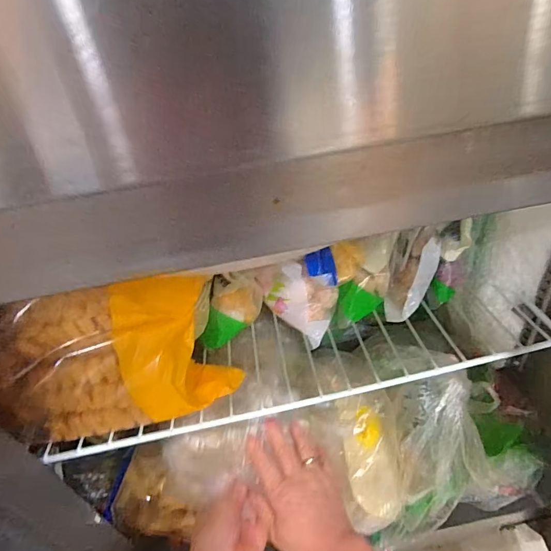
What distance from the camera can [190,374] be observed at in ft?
1.432

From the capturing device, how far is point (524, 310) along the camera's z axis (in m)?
0.441

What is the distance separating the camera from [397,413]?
483 mm

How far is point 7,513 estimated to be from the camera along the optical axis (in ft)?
1.194

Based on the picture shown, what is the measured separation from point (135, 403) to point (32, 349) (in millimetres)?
107

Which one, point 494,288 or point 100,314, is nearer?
point 100,314

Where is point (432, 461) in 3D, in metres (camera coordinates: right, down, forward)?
(0.181, 0.214, 0.446)

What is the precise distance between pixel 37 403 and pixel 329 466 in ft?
1.007

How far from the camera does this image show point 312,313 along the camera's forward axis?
48.0 centimetres

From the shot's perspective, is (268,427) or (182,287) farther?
(268,427)

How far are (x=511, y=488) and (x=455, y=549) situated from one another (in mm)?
225

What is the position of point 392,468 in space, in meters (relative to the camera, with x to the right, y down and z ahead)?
(0.140, 0.231, 0.466)

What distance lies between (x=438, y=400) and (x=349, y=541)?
18.5cm

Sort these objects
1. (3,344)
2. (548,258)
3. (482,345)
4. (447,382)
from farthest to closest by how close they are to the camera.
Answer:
(482,345) > (447,382) > (548,258) > (3,344)

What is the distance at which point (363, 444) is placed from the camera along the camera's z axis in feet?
1.595

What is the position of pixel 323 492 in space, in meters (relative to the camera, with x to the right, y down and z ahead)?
(0.050, 0.226, 0.408)

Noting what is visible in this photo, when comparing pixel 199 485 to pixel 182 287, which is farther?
pixel 199 485

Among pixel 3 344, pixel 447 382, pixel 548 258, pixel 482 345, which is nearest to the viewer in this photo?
pixel 3 344

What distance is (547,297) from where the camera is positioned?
1.409ft

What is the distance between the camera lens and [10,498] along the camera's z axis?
0.365m

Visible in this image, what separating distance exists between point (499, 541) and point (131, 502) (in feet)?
1.912

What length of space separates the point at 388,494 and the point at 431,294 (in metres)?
0.243

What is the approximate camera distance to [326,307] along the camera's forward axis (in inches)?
19.20
